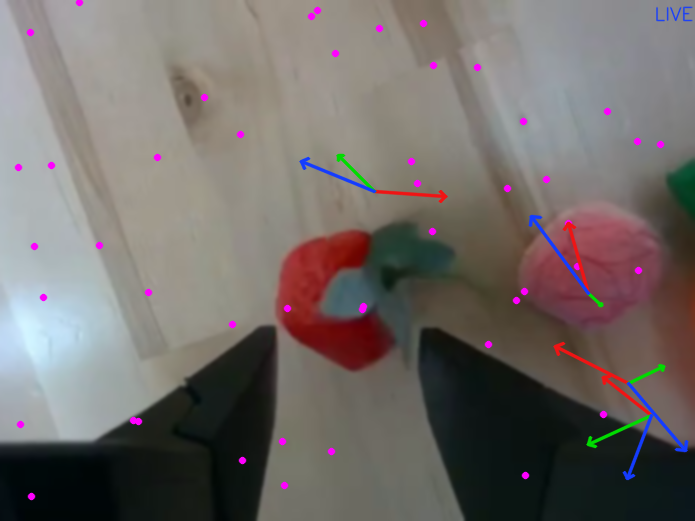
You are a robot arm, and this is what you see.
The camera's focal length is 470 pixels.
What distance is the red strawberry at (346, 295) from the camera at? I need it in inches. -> 4.4
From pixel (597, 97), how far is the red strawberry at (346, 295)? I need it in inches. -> 2.9
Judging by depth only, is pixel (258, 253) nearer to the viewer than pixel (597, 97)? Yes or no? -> no
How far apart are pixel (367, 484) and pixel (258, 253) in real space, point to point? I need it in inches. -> 2.9
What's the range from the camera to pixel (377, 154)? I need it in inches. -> 4.9
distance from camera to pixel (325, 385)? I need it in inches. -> 5.3
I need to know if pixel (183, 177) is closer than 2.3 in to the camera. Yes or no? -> no
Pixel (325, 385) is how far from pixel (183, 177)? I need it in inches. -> 2.9
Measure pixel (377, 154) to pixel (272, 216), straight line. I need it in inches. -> 1.3
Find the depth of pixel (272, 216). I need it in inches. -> 5.2
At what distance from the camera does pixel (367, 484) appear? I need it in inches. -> 5.4
